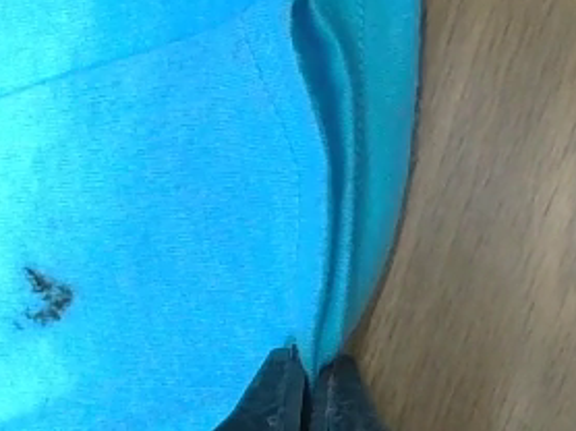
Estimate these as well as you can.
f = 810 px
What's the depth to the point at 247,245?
about 15.2 cm

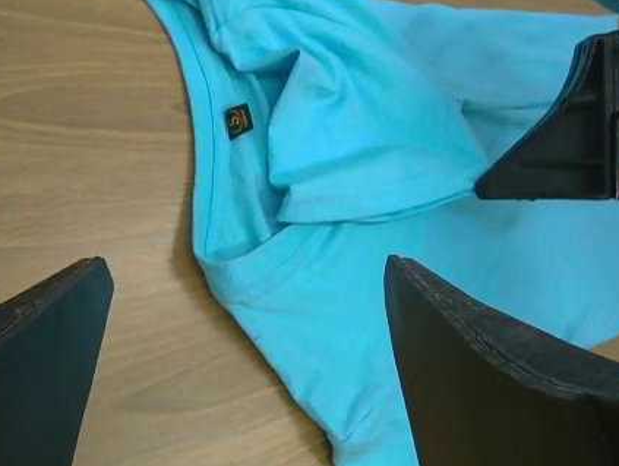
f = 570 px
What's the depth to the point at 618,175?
about 35.0 cm

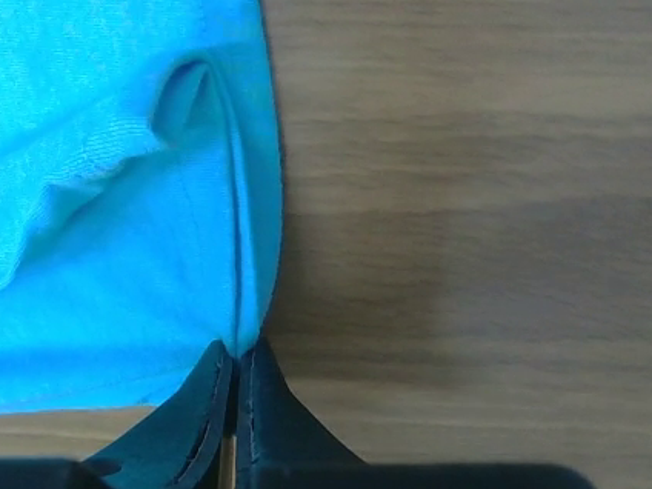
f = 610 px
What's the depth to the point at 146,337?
about 14.5 cm

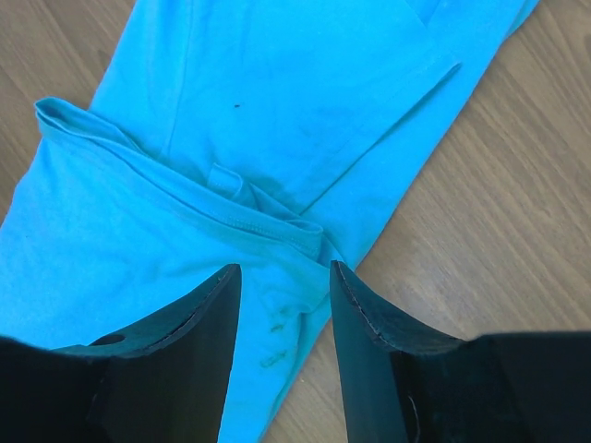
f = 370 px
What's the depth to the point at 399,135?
about 21.5 cm

